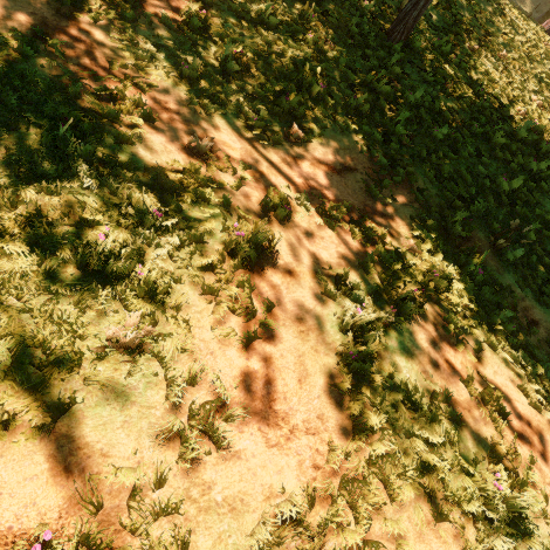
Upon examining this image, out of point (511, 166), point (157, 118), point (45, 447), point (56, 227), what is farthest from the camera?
point (511, 166)

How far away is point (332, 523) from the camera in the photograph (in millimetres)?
3394

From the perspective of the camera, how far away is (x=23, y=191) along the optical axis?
3.98 meters

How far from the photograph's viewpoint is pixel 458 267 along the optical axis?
7.25m

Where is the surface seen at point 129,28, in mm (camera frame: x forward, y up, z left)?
(6635, 4404, 2606)

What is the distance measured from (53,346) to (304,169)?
507 centimetres

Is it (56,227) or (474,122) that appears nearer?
(56,227)

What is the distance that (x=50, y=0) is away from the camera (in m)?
6.12

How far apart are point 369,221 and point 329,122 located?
9.31 feet

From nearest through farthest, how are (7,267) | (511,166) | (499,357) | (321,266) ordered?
(7,267)
(321,266)
(499,357)
(511,166)

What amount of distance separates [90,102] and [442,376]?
20.1ft

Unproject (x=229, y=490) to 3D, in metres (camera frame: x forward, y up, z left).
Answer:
(3.22, -1.85, 0.39)

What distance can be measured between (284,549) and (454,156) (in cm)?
905

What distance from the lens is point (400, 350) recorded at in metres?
5.06

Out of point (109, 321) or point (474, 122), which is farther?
point (474, 122)

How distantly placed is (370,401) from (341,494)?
3.69 feet

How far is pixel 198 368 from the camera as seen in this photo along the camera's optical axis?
3623 millimetres

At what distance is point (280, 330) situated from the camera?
4387mm

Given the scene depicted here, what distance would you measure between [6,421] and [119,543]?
48.8 inches

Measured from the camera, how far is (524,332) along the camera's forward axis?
706 cm

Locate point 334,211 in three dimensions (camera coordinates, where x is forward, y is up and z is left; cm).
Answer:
(631, 107, -99)

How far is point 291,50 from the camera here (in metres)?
8.52

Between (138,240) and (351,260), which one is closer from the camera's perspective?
(138,240)
